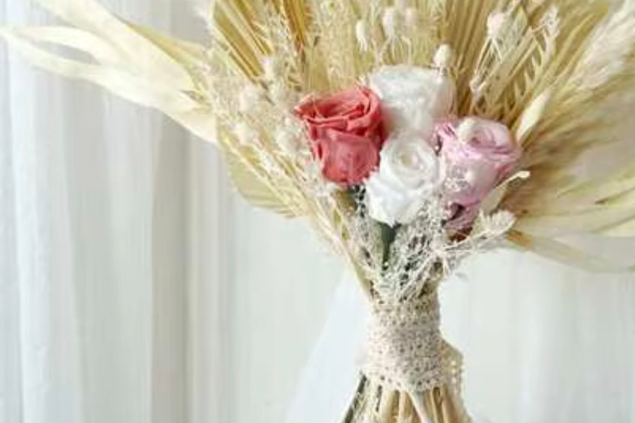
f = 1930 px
1. Which one is more in the foreground, point (127, 300) or the white rose near (412, 97)?
the white rose near (412, 97)
2. what's the gap in depth from point (251, 118) to point (1, 76)
No need to be exact.
25 cm
3. Measure how far the lace wrap near (409, 346) and the white rose near (412, 97) are from each other. No need to be exact.
16 cm
4. At what distance from the camera does the lace wrap near (409, 346) appear? No need to be exact.
116 cm
5. Is the separation between the bouquet stem bundle and the camera under 57 cm? Write 1 for yes and 0 for no.
0
